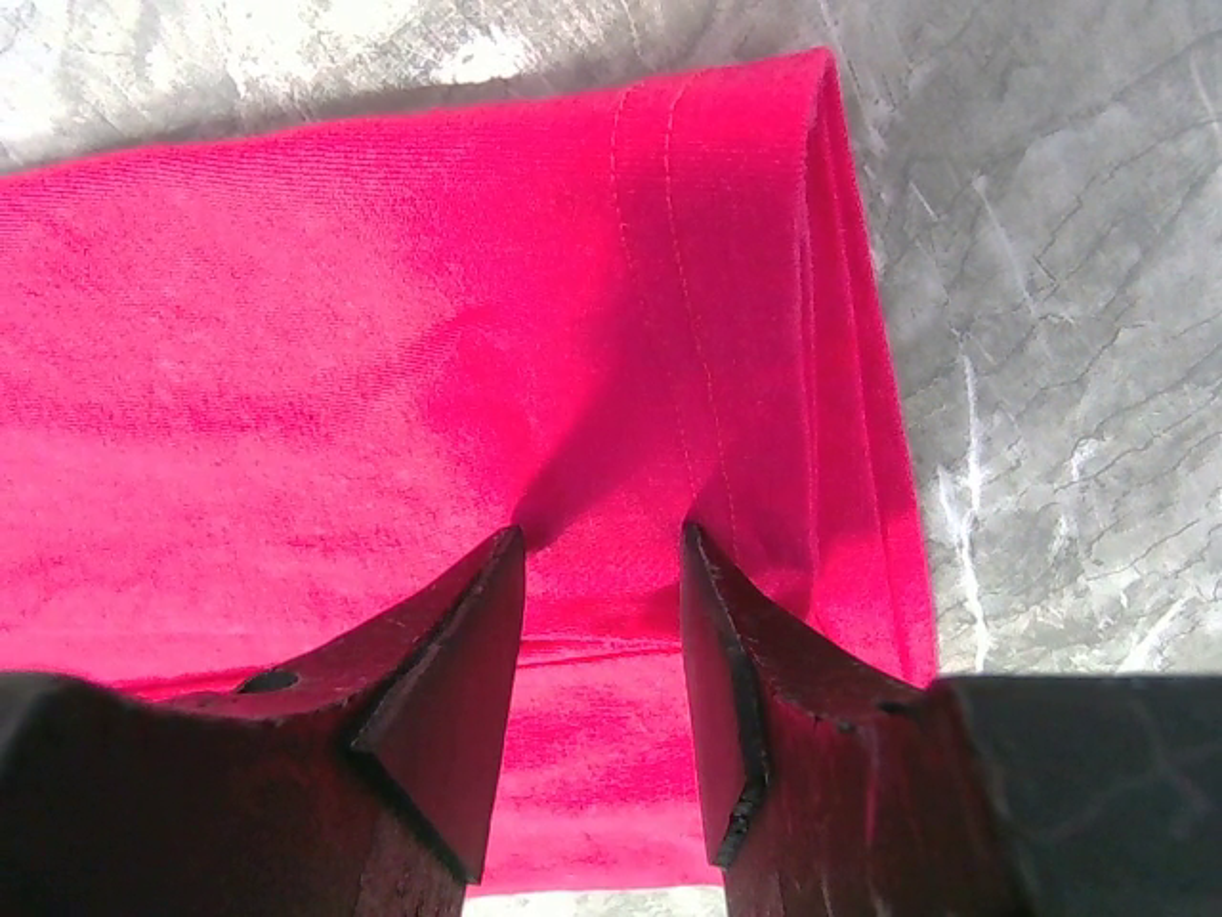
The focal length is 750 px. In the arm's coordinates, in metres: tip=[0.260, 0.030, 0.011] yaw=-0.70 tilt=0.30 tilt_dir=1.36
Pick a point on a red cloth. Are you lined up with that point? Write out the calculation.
Red cloth: pixel (312, 354)
Spot straight below the gripper: (601, 540)
Offset right in the image ≈ -0.051 m
Offset up in the image ≈ 0.039 m
Image right, in the arm's axes = (cos(yaw), sin(yaw)) = (cos(-0.70), sin(-0.70)) = (0.765, -0.644)
Image up, in the arm's axes = (-sin(yaw), cos(yaw)) = (0.644, 0.765)
Move = offset right · image right + offset up · image up = -0.051 · (0.765, -0.644) + 0.039 · (0.644, 0.765) = (-0.014, 0.063) m
Target = tip + move = (0.260, 0.030) + (-0.014, 0.063) = (0.246, 0.093) m
Length of the move = √((-0.014)² + 0.063²) = 0.065 m
Lined up (within 0.02 m)? 0.065 ≥ 0.02, so no
